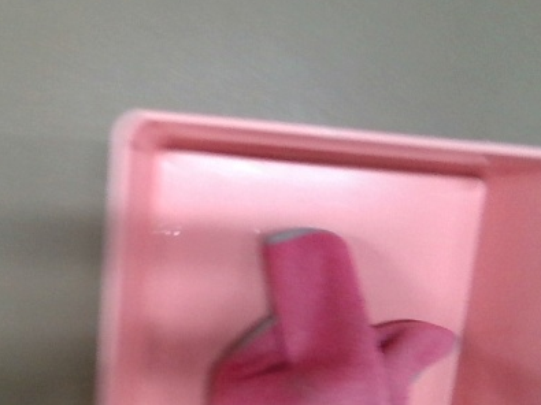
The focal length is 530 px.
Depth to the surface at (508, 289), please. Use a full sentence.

Relative to the camera, the surface at (508, 289) sits at a depth of 33.5 centimeters.

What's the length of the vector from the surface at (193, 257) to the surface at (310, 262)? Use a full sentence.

The direct distance between the surface at (193, 257) and the surface at (310, 262) works out to 7.7 centimeters.

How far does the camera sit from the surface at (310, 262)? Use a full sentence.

The distance between the lens and the surface at (310, 262) is 35.1 centimeters.

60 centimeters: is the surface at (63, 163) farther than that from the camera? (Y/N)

N

